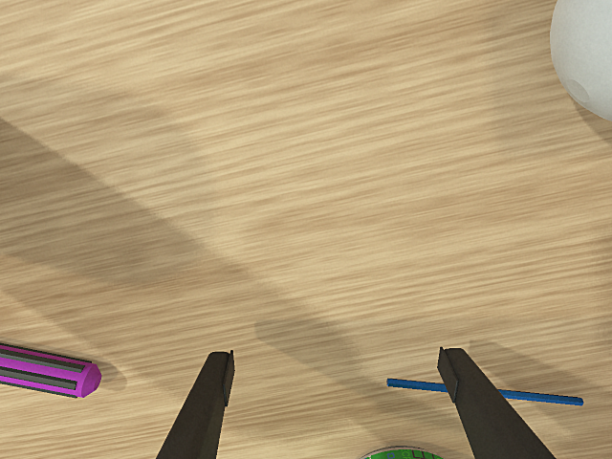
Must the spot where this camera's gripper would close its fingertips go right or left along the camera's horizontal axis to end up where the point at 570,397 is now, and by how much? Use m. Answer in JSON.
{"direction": "right", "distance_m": 0.091}

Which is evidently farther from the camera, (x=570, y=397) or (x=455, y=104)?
(x=570, y=397)

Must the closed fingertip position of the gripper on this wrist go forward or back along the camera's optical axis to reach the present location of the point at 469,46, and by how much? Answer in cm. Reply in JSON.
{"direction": "back", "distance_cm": 1.7}

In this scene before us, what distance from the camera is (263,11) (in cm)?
10.5

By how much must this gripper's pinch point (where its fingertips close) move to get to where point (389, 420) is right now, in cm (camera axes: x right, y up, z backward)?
(2.4, -3.6, -3.6)

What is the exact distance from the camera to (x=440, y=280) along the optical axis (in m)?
0.135

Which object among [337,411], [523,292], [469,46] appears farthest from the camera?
[337,411]

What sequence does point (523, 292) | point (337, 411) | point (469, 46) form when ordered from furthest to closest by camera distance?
point (337, 411), point (523, 292), point (469, 46)

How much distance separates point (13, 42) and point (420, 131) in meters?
0.114

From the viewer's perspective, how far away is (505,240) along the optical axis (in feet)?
0.424

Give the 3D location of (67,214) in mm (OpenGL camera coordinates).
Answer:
(-75, 5, -128)

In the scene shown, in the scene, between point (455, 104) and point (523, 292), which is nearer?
point (455, 104)

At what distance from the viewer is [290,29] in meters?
0.106

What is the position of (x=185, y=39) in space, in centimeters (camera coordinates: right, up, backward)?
(-3.2, 5.0, -10.7)

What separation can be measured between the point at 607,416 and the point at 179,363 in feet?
0.549

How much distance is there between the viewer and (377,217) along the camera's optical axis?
12.7 centimetres

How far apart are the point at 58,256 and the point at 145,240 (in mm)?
30

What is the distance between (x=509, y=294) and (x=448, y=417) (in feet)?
0.191

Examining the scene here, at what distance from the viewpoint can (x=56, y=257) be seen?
0.134 m

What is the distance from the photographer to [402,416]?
160mm

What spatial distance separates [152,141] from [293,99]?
4.3cm

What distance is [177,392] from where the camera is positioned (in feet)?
0.512

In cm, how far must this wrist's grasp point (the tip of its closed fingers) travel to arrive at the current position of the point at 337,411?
4.7

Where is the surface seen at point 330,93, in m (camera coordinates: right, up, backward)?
(0.007, 0.038, -0.112)

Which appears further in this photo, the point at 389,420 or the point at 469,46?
the point at 389,420

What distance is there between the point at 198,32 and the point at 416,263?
0.094 metres

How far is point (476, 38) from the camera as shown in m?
0.106
